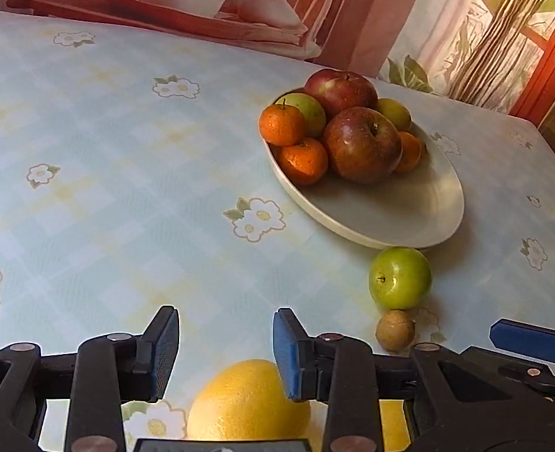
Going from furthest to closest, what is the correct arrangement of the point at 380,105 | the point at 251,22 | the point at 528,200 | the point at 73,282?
1. the point at 251,22
2. the point at 528,200
3. the point at 380,105
4. the point at 73,282

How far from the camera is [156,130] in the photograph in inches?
13.94

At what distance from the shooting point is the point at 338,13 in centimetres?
58.5

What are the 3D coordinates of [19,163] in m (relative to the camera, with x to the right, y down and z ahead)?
(-0.192, -0.047, 0.288)

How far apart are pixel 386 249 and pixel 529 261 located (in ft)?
0.704

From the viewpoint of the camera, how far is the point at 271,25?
581 mm

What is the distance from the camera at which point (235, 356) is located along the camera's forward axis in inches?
10.10

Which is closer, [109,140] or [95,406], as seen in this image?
[95,406]

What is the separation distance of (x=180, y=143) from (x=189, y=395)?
20.6cm

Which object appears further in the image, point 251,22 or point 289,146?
point 251,22

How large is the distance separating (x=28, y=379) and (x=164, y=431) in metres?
0.161

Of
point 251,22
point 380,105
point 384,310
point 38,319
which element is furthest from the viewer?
point 251,22

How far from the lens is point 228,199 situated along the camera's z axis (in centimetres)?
33.1

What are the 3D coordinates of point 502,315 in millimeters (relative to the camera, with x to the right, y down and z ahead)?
(200, 79, 348)

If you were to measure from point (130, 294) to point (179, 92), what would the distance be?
217 mm

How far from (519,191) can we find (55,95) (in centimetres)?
52.2

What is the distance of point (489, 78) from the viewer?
2.264 feet

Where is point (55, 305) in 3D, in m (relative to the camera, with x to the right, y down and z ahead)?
(-0.131, 0.048, 0.236)

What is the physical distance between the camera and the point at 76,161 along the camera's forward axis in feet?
1.008

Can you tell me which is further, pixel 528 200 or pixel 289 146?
pixel 528 200

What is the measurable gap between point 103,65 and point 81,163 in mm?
140

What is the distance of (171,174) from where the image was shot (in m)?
0.329

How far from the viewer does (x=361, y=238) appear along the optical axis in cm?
31.2
